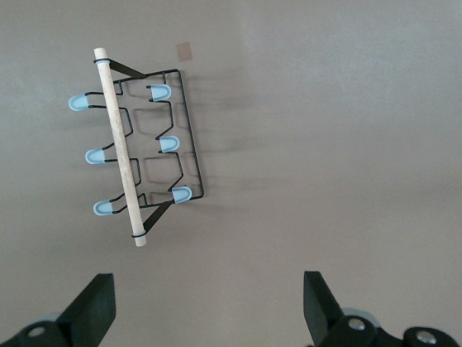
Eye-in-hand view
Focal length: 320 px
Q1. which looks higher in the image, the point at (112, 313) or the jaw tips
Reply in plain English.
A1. The jaw tips are higher in the image.

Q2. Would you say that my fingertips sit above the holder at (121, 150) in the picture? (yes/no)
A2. No.

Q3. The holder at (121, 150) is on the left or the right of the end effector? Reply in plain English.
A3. The side of the gripper that the holder at (121, 150) is on is the left.

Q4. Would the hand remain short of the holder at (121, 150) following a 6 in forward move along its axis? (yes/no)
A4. yes

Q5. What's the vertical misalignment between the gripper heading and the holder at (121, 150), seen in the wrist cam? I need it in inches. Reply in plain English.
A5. On the wrist cam picture, the holder at (121, 150) is away from where the fingers aim, vertically, by 1.9 in up.

